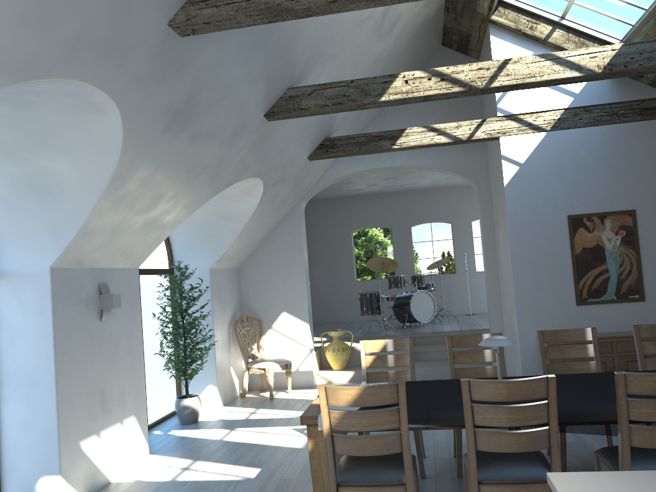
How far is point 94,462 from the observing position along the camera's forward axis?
180 inches

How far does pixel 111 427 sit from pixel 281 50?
3.47m

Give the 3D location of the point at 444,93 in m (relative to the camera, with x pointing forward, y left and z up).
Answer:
(4.96, -1.01, 1.33)

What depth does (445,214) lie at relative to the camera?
1316 centimetres

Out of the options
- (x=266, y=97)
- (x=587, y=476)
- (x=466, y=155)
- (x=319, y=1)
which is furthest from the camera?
(x=466, y=155)

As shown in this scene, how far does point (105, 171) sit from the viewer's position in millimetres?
3968

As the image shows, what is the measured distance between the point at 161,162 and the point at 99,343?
1.65 m

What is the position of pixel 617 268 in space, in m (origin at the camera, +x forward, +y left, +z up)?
(6.48, -3.31, -0.26)

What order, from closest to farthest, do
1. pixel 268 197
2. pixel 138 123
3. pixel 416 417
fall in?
1. pixel 416 417
2. pixel 138 123
3. pixel 268 197

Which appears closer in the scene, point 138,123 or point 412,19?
point 138,123

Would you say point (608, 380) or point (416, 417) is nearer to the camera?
point (416, 417)

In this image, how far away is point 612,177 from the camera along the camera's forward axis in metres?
6.53

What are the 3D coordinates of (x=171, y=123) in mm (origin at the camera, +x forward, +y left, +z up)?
(4081, 1125, 881)

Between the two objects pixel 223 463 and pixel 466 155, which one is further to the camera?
pixel 466 155

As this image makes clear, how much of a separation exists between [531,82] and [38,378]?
15.1ft

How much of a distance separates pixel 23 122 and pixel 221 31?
1399 millimetres

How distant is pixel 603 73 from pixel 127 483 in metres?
5.24

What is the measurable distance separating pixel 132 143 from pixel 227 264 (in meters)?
4.10

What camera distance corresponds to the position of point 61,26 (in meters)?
2.69

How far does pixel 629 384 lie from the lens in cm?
278

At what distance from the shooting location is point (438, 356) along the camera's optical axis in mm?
8972

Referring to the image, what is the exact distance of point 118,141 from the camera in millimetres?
3771

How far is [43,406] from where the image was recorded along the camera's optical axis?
4210 mm
